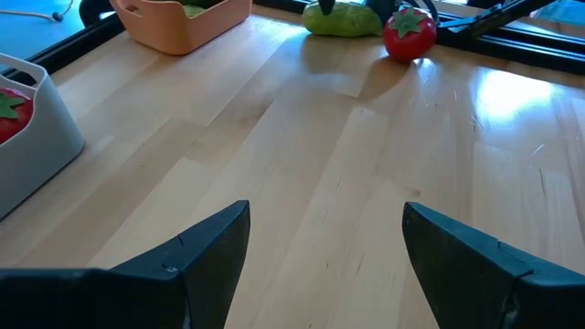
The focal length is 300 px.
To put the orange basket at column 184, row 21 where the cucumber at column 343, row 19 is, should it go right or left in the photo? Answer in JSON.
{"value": "right"}

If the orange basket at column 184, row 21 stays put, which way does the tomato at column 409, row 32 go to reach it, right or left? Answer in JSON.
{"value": "left"}

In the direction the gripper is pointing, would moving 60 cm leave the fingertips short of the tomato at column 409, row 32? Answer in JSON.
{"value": false}

